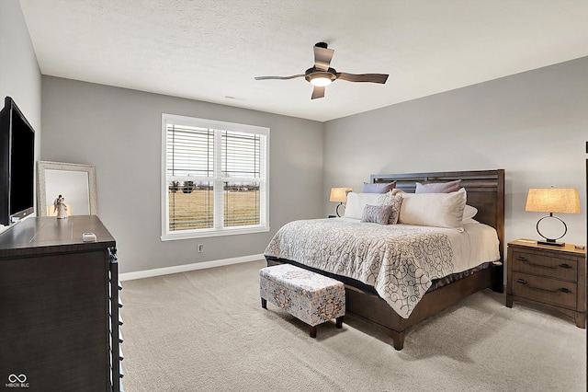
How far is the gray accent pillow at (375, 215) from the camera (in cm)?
381.2
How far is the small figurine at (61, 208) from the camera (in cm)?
235.2
